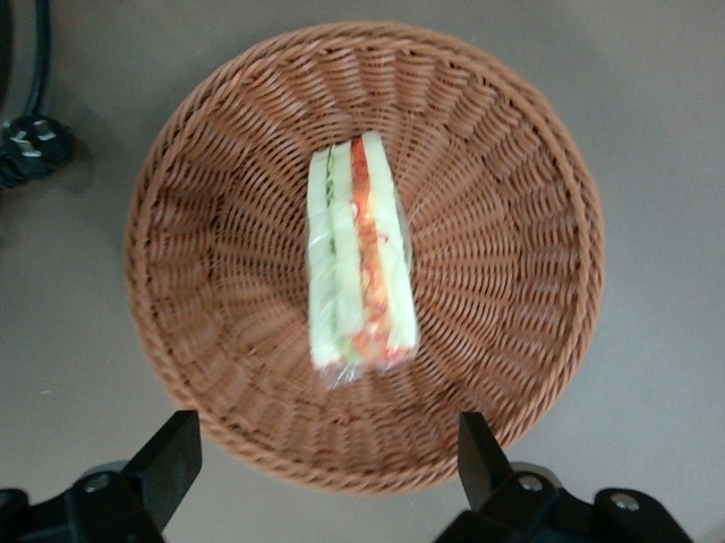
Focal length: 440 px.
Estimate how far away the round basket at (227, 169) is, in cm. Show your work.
True span ≈ 29.0 cm
Edges: (156, 373), (568, 140)
Span in the image = √((568 − 156)² + (373 − 140)²) = 473 px
Depth = focal length × true span ÷ span in the image = 440 × 29.0 ÷ 473 = 27.0 cm
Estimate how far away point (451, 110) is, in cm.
28.0
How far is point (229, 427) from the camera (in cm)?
28.6
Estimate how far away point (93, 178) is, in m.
0.310
